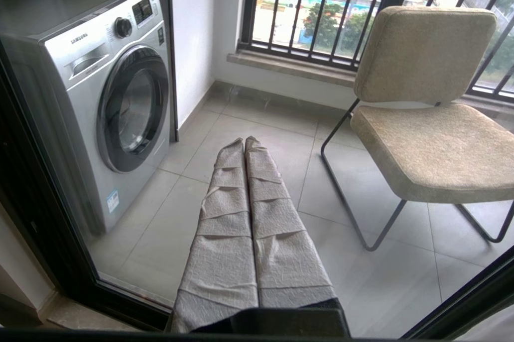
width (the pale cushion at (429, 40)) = 51.1 cm
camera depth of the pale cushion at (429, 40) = 128.3 cm
